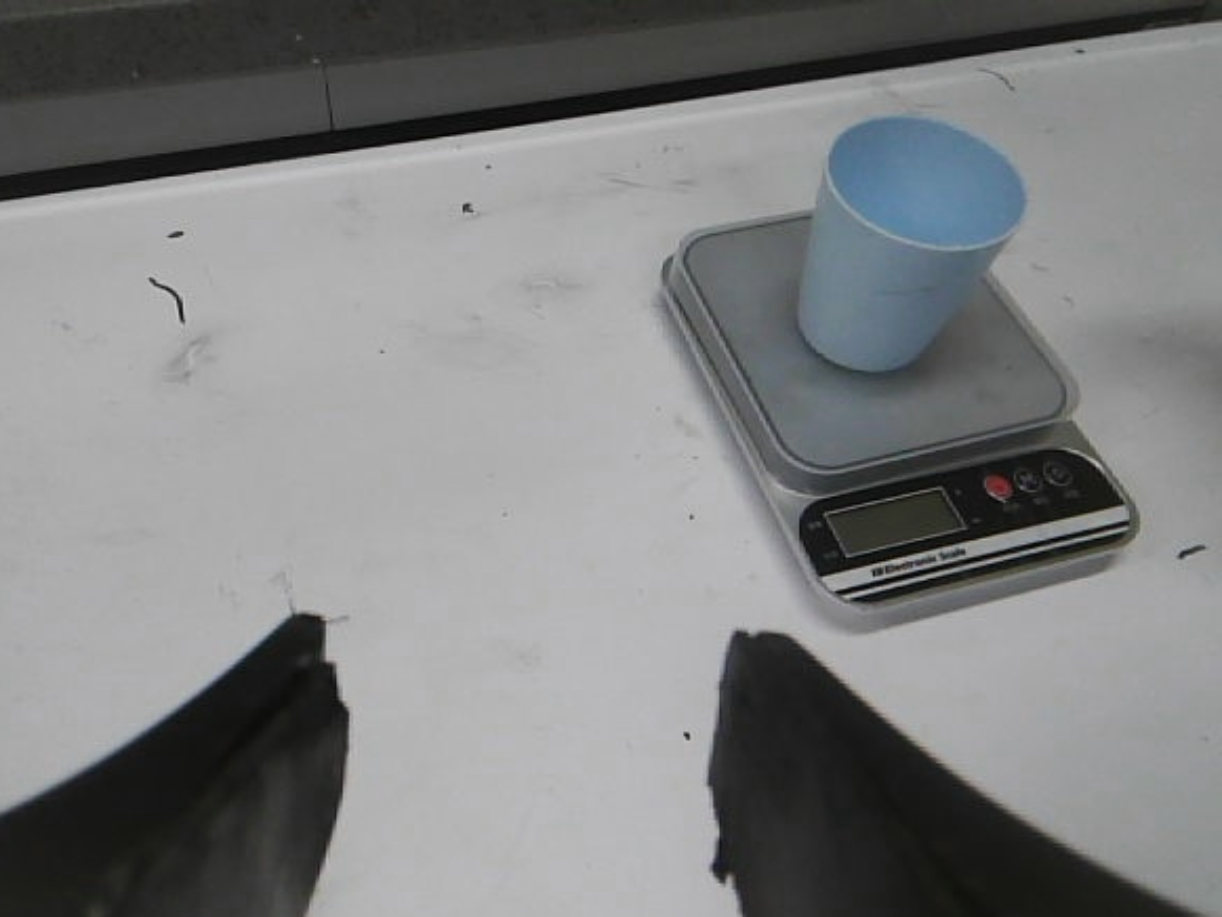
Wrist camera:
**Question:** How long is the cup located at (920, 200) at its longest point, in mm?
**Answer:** 100 mm

